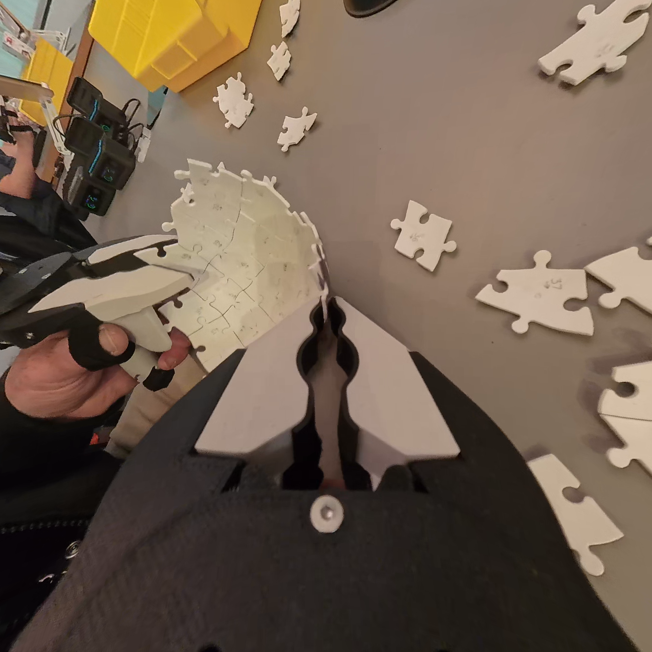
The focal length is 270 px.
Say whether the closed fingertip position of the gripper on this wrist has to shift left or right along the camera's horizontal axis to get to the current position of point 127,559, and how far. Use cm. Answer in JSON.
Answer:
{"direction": "left", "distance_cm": 3.3}

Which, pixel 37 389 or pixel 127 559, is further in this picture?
pixel 37 389

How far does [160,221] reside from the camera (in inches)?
14.76

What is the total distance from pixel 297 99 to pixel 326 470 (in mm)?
289

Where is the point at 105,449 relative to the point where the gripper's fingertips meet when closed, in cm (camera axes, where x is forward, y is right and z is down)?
(19.5, -28.1, 17.2)

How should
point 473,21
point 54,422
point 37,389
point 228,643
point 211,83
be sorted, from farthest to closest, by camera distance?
point 211,83 > point 54,422 > point 37,389 > point 473,21 > point 228,643

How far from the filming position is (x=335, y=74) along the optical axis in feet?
0.690

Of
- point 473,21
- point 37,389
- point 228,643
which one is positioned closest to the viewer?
point 228,643

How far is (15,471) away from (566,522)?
35.9 centimetres

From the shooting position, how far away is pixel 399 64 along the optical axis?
176 millimetres

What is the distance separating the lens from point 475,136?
140 millimetres

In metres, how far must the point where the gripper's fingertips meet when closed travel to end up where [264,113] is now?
0.225

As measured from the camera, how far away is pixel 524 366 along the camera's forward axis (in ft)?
0.369

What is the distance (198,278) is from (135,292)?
3.9 cm

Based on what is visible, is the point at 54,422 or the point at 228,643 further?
the point at 54,422

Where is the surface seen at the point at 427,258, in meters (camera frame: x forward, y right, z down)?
(0.141, 0.053, -0.035)

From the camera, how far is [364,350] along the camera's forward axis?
0.312 ft

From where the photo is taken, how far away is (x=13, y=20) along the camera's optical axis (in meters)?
1.280

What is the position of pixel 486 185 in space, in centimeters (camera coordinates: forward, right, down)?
(13.3, 7.8, -6.8)

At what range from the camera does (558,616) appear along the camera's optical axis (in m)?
0.039

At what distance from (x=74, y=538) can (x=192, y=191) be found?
9.58 inches

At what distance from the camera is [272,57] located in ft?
0.858

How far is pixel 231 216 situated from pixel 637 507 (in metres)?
0.212

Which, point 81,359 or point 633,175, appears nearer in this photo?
point 633,175

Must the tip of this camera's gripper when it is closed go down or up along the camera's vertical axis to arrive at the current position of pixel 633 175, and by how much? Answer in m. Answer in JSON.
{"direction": "up", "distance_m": 0.041}

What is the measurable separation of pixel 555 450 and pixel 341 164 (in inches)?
7.78

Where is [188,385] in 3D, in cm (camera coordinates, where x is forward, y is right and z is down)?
(32.8, -16.5, 7.1)
